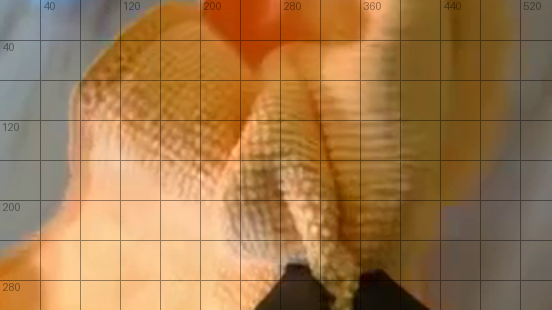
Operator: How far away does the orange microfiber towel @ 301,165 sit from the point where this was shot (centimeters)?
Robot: 10.5 centimetres
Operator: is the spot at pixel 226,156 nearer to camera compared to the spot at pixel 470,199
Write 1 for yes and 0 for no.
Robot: 1
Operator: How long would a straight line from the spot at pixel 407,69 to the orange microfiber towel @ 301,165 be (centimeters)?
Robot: 2.8 centimetres
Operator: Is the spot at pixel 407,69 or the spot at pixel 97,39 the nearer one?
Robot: the spot at pixel 407,69
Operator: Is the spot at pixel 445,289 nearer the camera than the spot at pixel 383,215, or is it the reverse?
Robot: the spot at pixel 383,215
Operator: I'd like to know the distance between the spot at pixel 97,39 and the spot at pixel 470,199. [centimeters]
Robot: 19.9 centimetres
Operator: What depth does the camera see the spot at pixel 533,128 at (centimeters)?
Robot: 29.8 centimetres
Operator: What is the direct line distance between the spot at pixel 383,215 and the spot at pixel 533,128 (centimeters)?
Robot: 22.0 centimetres
